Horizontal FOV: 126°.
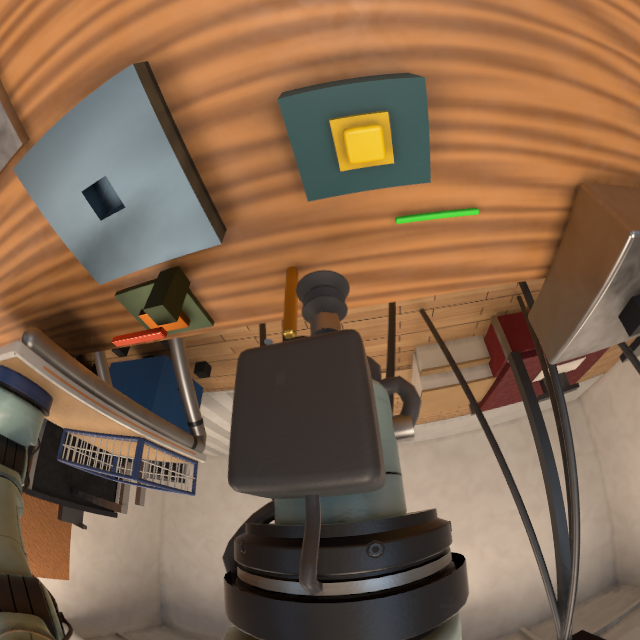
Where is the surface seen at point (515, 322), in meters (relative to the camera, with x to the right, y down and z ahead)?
(1.349, 0.017, 1.703)

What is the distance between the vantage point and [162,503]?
456.6 centimetres

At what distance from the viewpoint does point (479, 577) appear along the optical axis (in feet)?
9.182

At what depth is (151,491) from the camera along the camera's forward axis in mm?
4401

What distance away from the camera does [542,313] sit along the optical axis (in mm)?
498

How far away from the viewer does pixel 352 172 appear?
0.278 metres

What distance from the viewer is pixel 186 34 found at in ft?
0.577

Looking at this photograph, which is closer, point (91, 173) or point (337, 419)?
point (337, 419)

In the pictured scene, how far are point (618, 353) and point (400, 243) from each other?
488.2 cm

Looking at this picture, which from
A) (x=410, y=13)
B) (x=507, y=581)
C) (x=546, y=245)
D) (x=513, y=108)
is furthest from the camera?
(x=507, y=581)

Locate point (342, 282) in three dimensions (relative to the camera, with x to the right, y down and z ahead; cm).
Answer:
(1.0, -1.7, 12.9)

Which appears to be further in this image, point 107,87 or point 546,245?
point 546,245

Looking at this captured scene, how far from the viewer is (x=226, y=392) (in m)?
2.629

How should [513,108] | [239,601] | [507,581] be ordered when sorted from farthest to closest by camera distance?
[507,581] > [513,108] > [239,601]

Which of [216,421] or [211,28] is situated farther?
[216,421]

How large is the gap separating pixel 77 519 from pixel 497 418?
5686 millimetres

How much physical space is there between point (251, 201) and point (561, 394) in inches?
45.10

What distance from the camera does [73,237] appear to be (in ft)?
1.063

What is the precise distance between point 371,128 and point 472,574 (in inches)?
214.71

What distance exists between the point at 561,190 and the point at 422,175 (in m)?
0.280

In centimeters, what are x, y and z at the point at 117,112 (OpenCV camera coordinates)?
(-22.1, -22.6, 20.6)

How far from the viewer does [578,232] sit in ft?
1.097

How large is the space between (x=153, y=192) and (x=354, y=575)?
0.390m
